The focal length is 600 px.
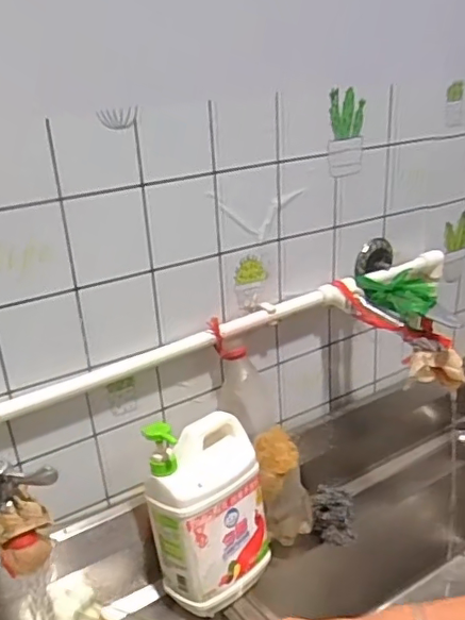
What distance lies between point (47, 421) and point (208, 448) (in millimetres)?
200

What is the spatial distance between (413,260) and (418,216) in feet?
0.228

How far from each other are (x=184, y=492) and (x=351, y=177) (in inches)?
19.85

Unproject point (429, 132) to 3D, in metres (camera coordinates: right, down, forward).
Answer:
(0.314, -0.282, 1.041)

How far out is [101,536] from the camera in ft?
2.447

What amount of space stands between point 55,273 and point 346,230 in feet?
1.463

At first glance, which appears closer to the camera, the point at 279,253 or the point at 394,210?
the point at 279,253

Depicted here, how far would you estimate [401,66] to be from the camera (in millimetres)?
861

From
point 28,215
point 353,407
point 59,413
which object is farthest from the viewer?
point 353,407

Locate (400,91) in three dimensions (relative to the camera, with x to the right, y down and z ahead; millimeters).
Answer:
(236, -306, 921)

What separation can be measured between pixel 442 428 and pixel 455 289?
253 mm

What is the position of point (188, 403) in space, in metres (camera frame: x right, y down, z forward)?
(-0.062, 0.131, 0.826)

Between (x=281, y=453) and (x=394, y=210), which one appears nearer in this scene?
(x=281, y=453)

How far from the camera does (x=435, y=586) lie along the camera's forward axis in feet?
3.382

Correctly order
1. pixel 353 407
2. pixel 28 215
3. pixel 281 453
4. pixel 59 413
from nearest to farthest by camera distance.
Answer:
pixel 28 215
pixel 59 413
pixel 281 453
pixel 353 407

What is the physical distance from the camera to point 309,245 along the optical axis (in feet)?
2.902

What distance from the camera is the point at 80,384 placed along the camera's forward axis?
70.3 centimetres

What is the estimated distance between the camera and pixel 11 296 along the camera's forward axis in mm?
644

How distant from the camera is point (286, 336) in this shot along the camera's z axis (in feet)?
2.914

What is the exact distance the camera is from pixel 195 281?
0.780 meters

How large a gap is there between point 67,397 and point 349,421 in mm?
507

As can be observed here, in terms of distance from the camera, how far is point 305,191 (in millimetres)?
852

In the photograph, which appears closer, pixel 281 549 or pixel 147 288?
pixel 147 288
